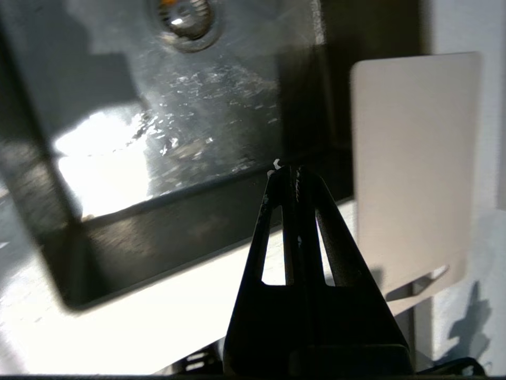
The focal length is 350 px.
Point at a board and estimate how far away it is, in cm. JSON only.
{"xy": [412, 159], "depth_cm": 46.8}
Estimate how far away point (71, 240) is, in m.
0.436
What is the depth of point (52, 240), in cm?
35.4
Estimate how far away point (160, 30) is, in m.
0.497
